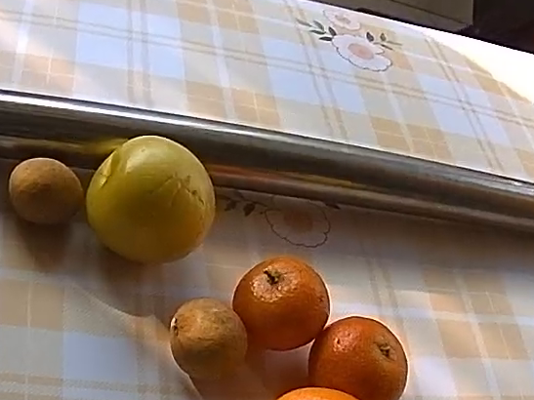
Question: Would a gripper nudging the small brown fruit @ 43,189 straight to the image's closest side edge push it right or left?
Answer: Left

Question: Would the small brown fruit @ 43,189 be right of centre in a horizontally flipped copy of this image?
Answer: Yes

